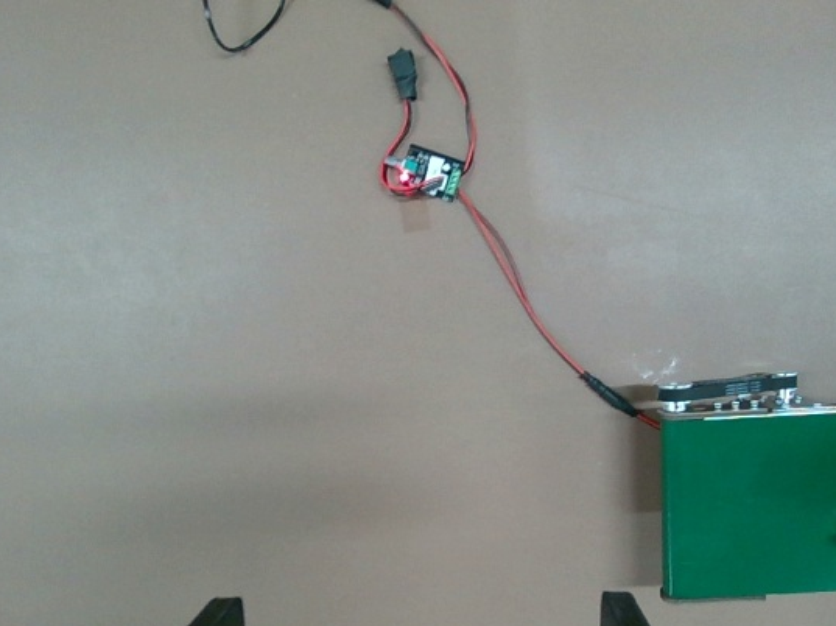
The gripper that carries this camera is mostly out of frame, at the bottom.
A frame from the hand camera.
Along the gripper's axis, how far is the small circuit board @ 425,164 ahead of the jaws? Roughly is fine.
Roughly 0.36 m.
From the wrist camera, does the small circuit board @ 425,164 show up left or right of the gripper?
Left, as far as I can tell.
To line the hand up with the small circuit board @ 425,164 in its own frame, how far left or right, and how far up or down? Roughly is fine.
Move the gripper 0.02 m to the left and 0.21 m up.
